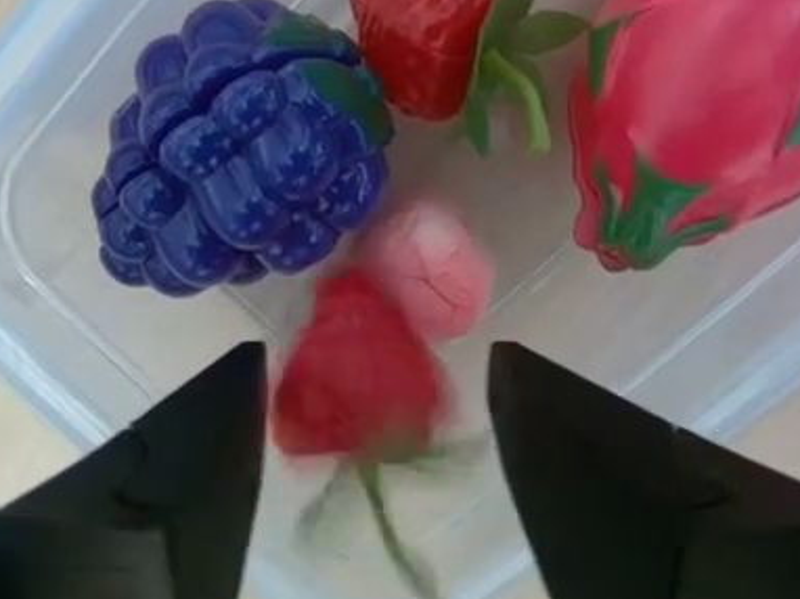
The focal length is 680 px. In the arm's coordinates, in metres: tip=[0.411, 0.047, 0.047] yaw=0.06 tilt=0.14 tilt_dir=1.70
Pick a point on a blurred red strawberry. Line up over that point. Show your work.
Blurred red strawberry: at (359, 375)
Where the gripper would land: (384, 377)
Offset right in the image ≈ -0.004 m
Offset up in the image ≈ 0.002 m
Image right, in the arm's axes = (cos(yaw), sin(yaw)) = (cos(0.06), sin(0.06)) = (0.998, 0.060)
Image up, in the arm's axes = (-sin(yaw), cos(yaw)) = (-0.060, 0.998)
Move = offset right * image right + offset up * image up = -0.004 * (0.998, 0.060) + 0.002 * (-0.060, 0.998) = (-0.004, 0.002) m
Goal = tip + move = (0.411, 0.047) + (-0.004, 0.002) = (0.407, 0.049) m
Distance to move = sqrt((-0.004)^2 + 0.002^2) = 0.004 m
Lined up before moving (within 0.02 m)? 0.004 < 0.02, so yes
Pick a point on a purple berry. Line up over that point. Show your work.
Purple berry: at (233, 143)
Where the gripper would land: (384, 377)
Offset right in the image ≈ -0.024 m
Offset up in the image ≈ 0.036 m
Image right, in the arm's axes = (cos(yaw), sin(yaw)) = (cos(0.06), sin(0.06)) = (0.998, 0.060)
Image up, in the arm's axes = (-sin(yaw), cos(yaw)) = (-0.060, 0.998)
Move = offset right * image right + offset up * image up = -0.024 * (0.998, 0.060) + 0.036 * (-0.060, 0.998) = (-0.026, 0.034) m
Goal = tip + move = (0.411, 0.047) + (-0.026, 0.034) = (0.385, 0.081) m
Distance to move = sqrt((-0.026)^2 + 0.034^2) = 0.043 m
Lined up before moving (within 0.02 m)? 0.043 >= 0.02, so no
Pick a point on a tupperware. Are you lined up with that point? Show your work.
Tupperware: at (5, 191)
Where the gripper would land: (384, 377)
Offset right in the image ≈ -0.085 m
Offset up in the image ≈ 0.024 m
Image right, in the arm's axes = (cos(yaw), sin(yaw)) = (cos(0.06), sin(0.06)) = (0.998, 0.060)
Image up, in the arm's axes = (-sin(yaw), cos(yaw)) = (-0.060, 0.998)
Move = offset right * image right + offset up * image up = -0.085 * (0.998, 0.060) + 0.024 * (-0.060, 0.998) = (-0.086, 0.019) m
Goal = tip + move = (0.411, 0.047) + (-0.086, 0.019) = (0.325, 0.066) m
Distance to move = sqrt((-0.086)^2 + 0.019^2) = 0.088 m
Lined up (within 0.02 m)? 0.088 >= 0.02, so no
